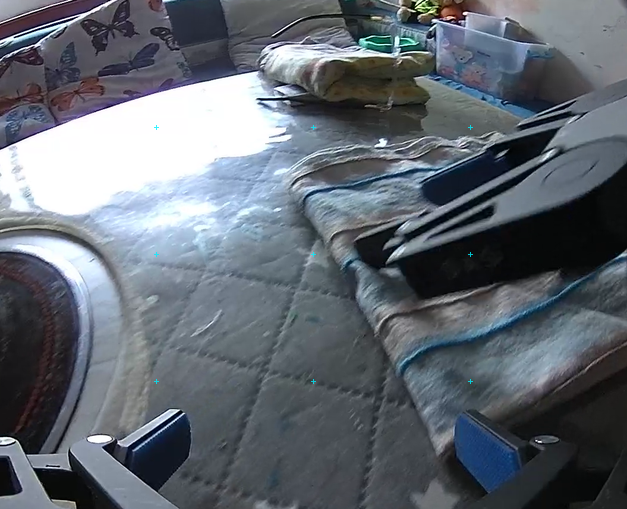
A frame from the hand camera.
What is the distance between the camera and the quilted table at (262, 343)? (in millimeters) I'd say 204mm.
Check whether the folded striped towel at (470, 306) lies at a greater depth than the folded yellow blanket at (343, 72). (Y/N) N
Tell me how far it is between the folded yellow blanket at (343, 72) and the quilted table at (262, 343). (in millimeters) Close to 338mm.
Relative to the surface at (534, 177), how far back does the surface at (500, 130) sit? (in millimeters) That's about 310mm.
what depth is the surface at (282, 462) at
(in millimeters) The depth is 155mm.
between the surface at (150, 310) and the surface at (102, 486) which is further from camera The surface at (150, 310) is farther.
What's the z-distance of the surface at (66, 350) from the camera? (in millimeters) I'd say 201mm.
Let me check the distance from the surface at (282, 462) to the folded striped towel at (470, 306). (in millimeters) I'd say 111mm.
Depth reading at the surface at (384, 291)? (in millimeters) Approximately 205mm.
